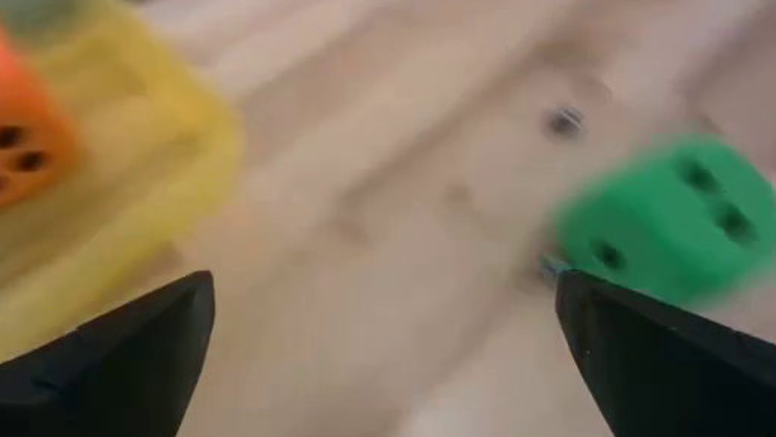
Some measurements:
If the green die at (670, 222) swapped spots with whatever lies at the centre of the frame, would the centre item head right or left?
right
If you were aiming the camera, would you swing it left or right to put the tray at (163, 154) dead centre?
left
